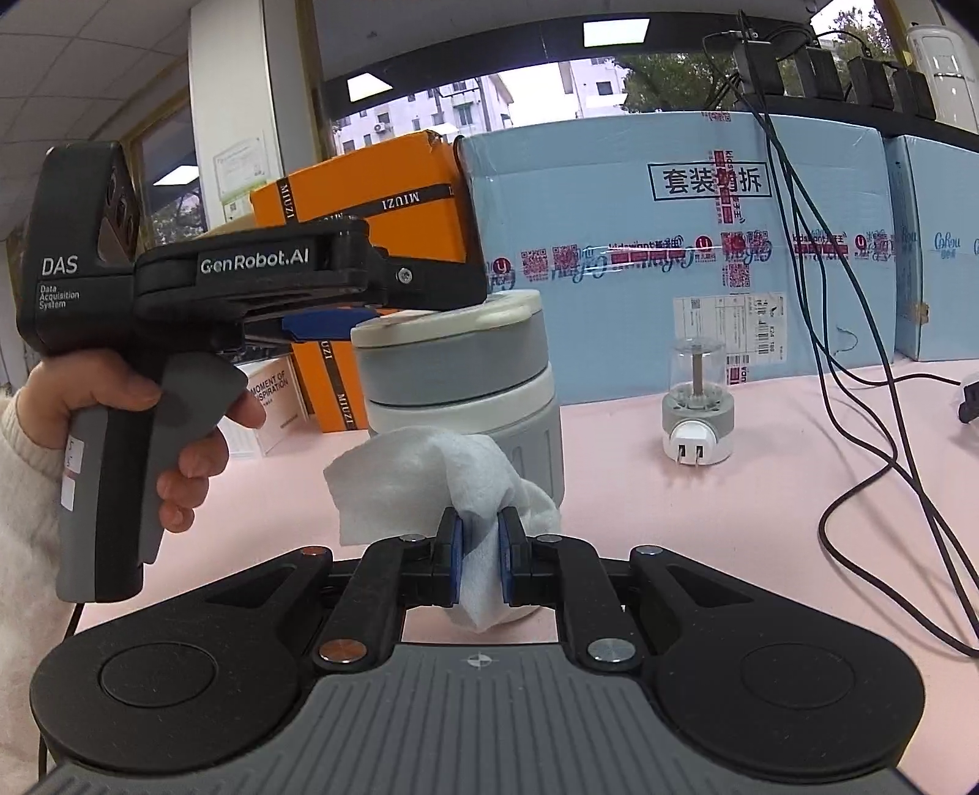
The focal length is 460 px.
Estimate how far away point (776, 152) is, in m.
0.338
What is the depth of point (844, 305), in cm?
37.6
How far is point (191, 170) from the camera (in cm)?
272.0
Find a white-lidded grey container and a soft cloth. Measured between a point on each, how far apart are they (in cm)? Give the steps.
White-lidded grey container: at (474, 368), depth: about 16.2 cm
Soft cloth: at (396, 484), depth: about 13.6 cm
Difference in the image plane: about 4.4 cm
Depth difference = 16.2 - 13.6 = 2.6 cm
Distance = sqrt(difference in the image plane^2 + depth difference^2) = sqrt(4.4^2 + 2.6^2) = 5.1 cm
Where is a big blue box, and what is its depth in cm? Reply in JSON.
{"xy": [643, 224], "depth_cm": 39.9}
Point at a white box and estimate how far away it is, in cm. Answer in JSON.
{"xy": [273, 382], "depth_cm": 53.9}
